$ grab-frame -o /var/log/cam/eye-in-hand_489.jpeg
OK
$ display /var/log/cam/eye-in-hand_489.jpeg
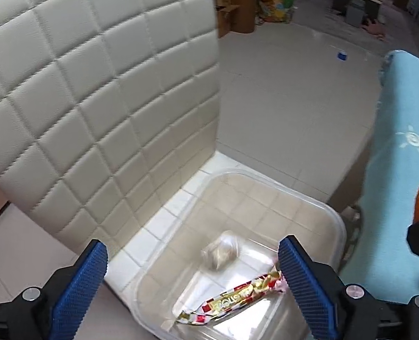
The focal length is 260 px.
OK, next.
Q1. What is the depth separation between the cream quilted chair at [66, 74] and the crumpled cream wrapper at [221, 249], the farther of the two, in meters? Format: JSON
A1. {"estimate_m": 0.223}

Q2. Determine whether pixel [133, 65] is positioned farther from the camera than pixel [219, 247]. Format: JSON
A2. {"estimate": false}

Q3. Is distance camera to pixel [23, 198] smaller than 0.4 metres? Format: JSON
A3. {"estimate": true}

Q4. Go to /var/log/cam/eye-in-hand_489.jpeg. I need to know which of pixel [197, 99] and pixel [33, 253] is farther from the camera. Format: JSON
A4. {"estimate": "pixel [33, 253]"}

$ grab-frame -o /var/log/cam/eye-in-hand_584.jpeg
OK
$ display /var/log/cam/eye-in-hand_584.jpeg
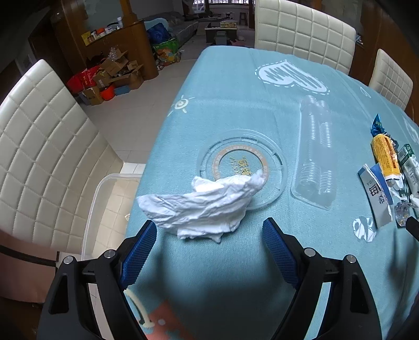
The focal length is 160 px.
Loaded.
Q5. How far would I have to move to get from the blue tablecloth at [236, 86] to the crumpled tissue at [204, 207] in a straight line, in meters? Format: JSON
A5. {"estimate_m": 0.221}

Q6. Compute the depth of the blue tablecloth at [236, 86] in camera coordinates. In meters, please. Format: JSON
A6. {"estimate_m": 0.231}

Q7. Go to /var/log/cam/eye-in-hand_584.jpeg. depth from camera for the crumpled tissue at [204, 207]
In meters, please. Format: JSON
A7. {"estimate_m": 0.093}

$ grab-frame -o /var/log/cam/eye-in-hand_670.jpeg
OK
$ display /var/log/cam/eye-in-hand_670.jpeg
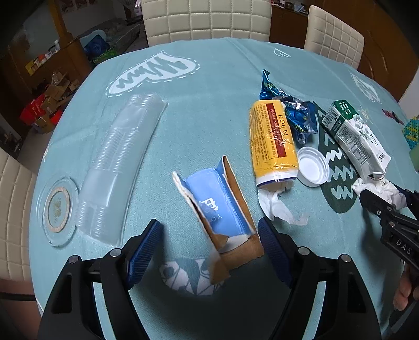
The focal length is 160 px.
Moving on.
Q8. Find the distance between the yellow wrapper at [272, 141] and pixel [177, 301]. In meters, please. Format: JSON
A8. {"estimate_m": 0.147}

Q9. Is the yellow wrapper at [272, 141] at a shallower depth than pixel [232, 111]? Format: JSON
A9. {"estimate": true}

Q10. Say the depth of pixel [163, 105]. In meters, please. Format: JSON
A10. {"estimate_m": 0.178}

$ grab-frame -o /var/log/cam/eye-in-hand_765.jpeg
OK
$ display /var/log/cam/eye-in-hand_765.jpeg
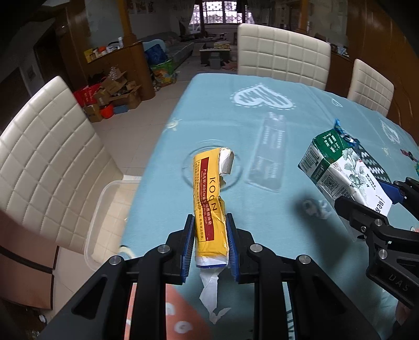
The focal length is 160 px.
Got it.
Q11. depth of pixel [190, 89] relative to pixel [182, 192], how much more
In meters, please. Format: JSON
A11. {"estimate_m": 0.185}

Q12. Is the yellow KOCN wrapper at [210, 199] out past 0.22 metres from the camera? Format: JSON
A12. {"estimate": false}

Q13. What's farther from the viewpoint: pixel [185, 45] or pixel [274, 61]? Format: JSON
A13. {"estimate": "pixel [185, 45]"}

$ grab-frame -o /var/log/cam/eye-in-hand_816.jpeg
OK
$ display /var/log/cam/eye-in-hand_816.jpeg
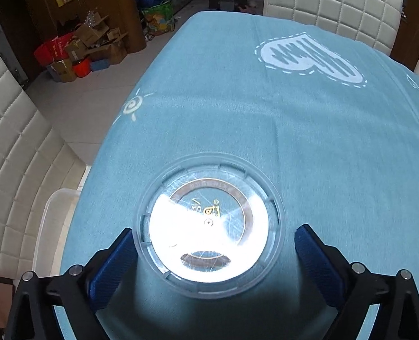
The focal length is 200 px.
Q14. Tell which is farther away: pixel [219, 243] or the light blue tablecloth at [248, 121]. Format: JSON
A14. {"estimate": "light blue tablecloth at [248, 121]"}

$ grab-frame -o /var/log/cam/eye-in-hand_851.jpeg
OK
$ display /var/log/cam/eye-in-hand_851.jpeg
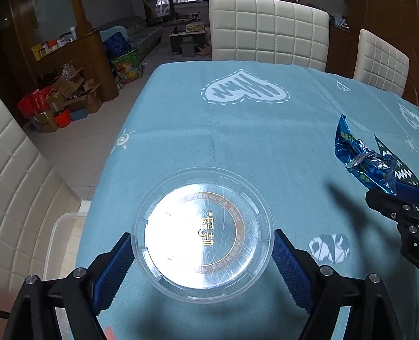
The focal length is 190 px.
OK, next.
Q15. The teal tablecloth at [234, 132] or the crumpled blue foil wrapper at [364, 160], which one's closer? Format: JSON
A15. {"estimate": "crumpled blue foil wrapper"}

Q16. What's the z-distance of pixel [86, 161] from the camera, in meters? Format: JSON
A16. {"estimate_m": 1.320}

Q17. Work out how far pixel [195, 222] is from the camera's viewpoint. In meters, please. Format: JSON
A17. {"estimate_m": 0.118}

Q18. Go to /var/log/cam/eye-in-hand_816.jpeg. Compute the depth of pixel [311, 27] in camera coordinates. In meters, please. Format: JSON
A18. {"estimate_m": 0.283}

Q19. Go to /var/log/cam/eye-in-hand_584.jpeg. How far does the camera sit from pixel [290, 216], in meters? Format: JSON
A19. {"estimate_m": 0.134}

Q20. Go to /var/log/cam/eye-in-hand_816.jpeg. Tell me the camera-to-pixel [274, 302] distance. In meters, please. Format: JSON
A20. {"estimate_m": 0.092}

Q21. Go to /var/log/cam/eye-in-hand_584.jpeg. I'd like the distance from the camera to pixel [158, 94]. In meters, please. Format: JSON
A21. {"estimate_m": 1.532}

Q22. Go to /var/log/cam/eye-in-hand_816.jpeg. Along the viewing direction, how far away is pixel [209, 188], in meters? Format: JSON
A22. {"estimate_m": 0.130}

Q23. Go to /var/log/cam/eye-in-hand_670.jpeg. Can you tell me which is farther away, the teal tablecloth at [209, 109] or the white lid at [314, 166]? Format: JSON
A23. {"estimate": "teal tablecloth"}

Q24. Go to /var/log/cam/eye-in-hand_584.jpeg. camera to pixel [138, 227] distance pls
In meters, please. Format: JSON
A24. {"estimate_m": 0.142}

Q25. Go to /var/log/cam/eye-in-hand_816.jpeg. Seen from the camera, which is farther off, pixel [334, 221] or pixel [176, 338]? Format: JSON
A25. {"estimate": "pixel [334, 221]"}

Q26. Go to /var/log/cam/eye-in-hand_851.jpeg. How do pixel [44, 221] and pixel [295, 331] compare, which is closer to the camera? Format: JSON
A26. {"estimate": "pixel [295, 331]"}

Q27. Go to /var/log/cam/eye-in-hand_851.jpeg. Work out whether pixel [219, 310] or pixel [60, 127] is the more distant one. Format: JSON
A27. {"estimate": "pixel [60, 127]"}

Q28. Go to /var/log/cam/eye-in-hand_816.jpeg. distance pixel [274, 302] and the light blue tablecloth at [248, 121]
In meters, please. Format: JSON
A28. {"estimate_m": 0.134}

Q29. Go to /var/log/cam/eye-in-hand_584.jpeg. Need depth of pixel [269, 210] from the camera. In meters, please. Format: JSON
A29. {"estimate_m": 0.139}

